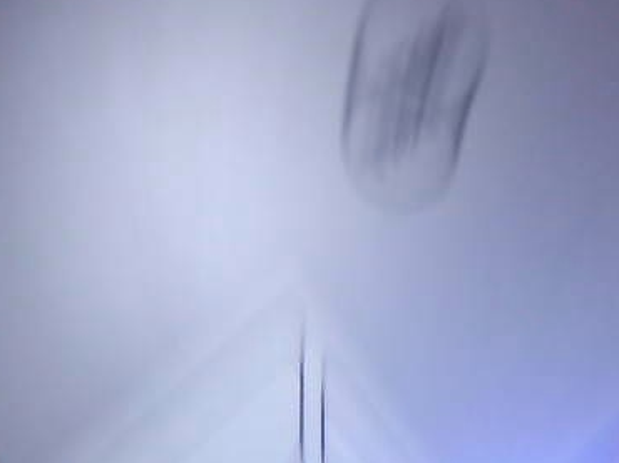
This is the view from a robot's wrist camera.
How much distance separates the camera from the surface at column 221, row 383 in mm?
211 millimeters
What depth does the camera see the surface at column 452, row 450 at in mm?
220 millimeters
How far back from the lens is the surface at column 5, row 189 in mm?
202 millimeters
